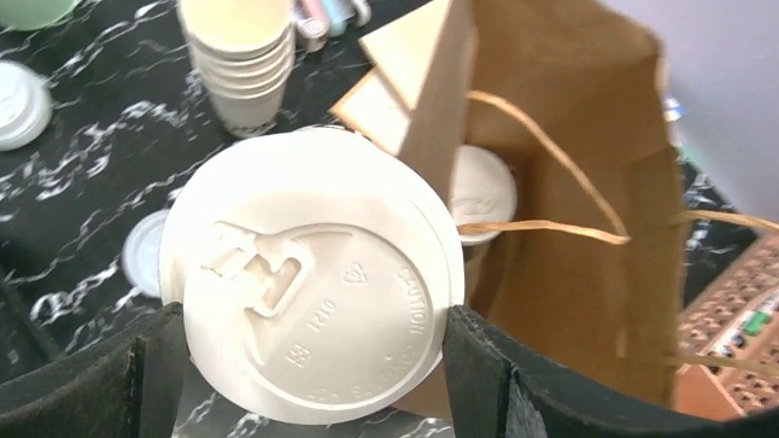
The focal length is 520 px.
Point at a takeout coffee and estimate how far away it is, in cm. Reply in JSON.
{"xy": [312, 278], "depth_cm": 14.4}
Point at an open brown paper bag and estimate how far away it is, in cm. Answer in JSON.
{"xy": [564, 198], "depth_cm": 38.4}
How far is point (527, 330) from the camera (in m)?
0.422
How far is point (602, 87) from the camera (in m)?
0.312
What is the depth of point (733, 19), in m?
0.532
